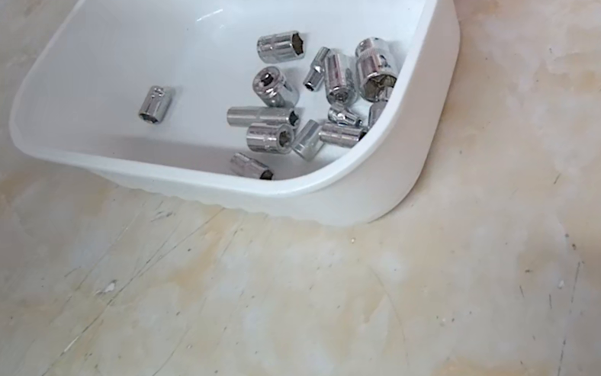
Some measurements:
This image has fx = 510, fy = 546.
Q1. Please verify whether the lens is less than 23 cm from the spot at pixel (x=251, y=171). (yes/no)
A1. No.

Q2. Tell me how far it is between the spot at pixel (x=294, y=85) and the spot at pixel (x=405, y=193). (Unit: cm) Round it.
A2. 12 cm.

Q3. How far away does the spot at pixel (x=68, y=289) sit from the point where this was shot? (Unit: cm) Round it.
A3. 36 cm.

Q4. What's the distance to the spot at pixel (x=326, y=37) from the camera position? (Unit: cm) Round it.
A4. 34 cm.

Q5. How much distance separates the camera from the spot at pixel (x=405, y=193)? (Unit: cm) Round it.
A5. 25 cm.

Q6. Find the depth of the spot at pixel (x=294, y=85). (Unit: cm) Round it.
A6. 34 cm.

